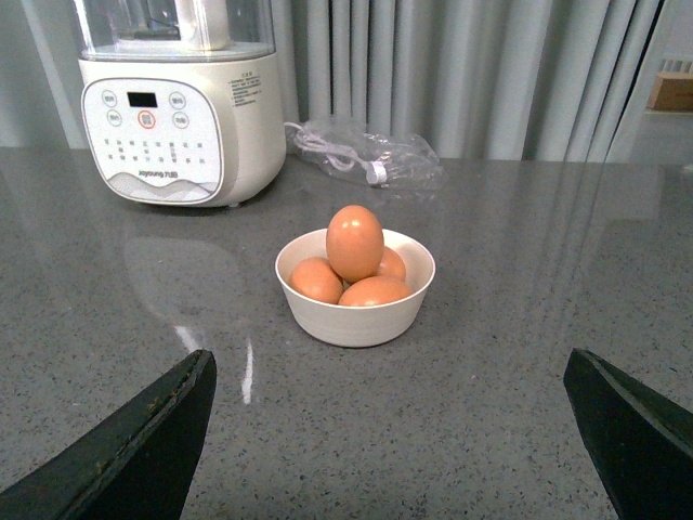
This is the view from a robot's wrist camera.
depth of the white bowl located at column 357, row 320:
28.3 centimetres
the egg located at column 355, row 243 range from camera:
30.5 centimetres
